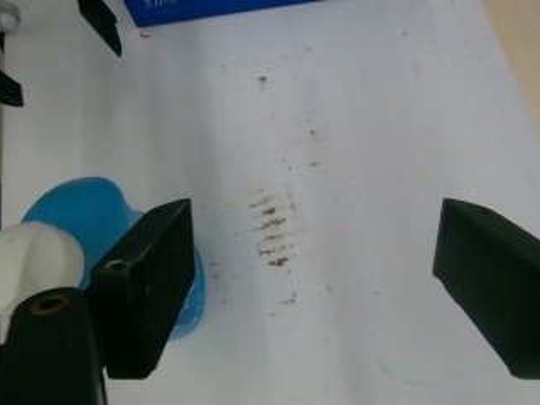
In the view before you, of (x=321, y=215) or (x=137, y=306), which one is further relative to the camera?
(x=321, y=215)

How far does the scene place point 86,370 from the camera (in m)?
0.051

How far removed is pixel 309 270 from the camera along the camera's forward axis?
310 millimetres

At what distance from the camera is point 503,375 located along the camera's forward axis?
0.925 feet

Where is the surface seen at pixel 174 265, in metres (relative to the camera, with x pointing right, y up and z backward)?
(-0.022, -0.015, -0.087)

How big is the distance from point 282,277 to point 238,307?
0.144ft

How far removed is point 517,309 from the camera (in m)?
0.071

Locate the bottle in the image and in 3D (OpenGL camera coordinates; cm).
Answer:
(83,210), at (-8.2, -0.3, -16.4)

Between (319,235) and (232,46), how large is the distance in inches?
8.38

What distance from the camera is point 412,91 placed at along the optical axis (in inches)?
13.91

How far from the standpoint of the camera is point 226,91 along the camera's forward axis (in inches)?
14.20

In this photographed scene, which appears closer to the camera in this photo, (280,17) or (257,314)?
(257,314)

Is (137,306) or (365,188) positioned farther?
(365,188)

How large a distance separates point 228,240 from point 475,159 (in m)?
0.237

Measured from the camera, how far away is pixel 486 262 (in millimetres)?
80

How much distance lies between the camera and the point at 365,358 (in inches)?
11.41

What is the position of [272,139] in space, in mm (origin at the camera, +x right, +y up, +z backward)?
(3, 59, -345)

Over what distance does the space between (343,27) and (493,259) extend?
357mm
